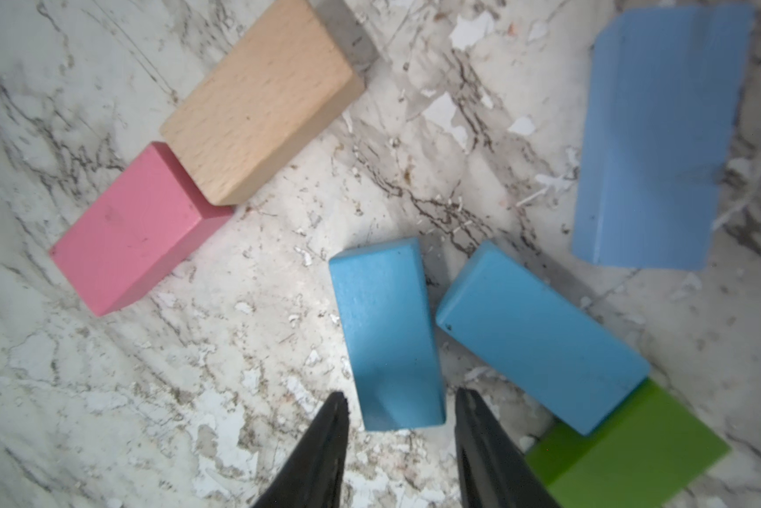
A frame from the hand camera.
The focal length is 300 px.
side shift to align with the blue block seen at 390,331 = 2 mm left
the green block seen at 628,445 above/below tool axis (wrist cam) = 3 mm down
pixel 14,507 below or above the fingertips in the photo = below
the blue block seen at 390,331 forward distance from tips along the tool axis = 10 mm
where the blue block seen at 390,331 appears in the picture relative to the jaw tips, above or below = above
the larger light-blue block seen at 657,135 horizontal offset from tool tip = 67 mm right
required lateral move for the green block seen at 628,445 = right
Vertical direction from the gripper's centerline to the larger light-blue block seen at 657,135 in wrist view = up
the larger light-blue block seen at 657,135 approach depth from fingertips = 18 mm
